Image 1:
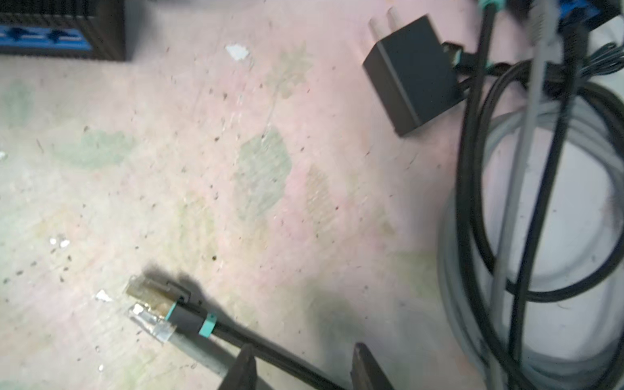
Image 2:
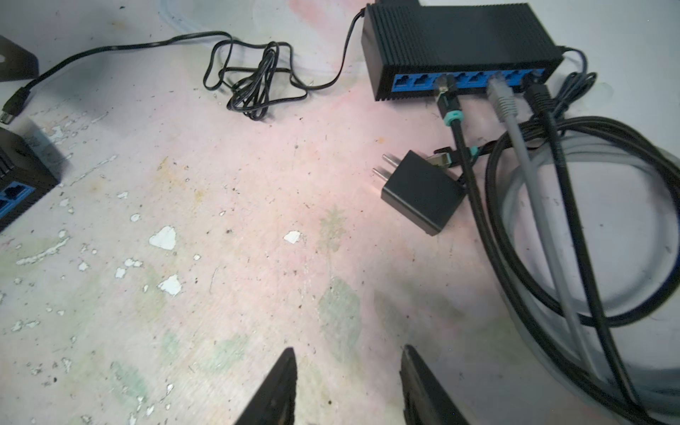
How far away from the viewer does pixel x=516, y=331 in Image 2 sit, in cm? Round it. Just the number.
17
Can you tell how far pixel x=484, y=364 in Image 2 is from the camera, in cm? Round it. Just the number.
16
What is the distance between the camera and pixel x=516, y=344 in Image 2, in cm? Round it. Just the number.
16
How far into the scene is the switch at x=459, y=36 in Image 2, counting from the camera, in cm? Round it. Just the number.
18
